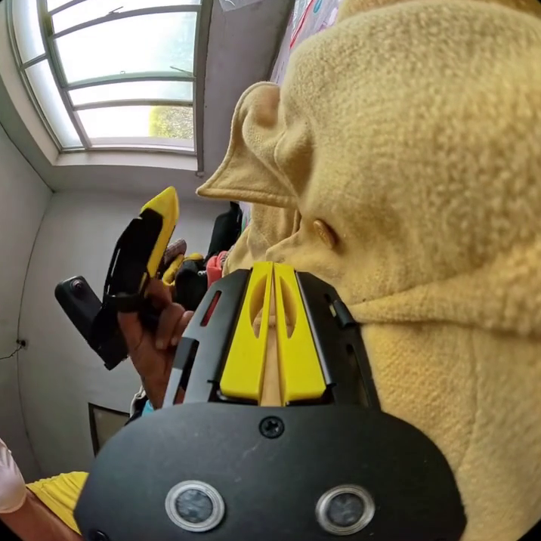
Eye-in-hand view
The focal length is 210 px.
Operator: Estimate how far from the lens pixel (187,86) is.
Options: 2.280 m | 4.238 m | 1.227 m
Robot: 1.227 m
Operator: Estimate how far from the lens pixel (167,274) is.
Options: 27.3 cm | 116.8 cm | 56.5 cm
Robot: 56.5 cm
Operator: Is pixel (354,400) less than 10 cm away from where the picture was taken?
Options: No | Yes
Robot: Yes
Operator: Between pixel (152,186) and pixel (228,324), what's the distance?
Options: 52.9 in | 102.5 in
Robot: 102.5 in
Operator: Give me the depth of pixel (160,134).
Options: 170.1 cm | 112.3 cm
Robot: 170.1 cm
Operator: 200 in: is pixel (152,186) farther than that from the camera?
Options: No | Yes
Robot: No
